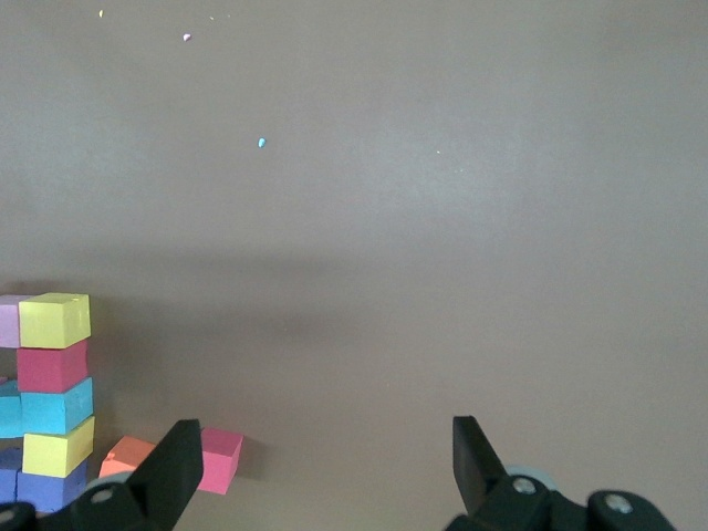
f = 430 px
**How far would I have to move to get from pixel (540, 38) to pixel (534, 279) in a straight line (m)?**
Estimated: 0.327m.

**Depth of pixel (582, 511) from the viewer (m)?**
Close to 0.102m.

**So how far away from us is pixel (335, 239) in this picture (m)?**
Around 0.608m.

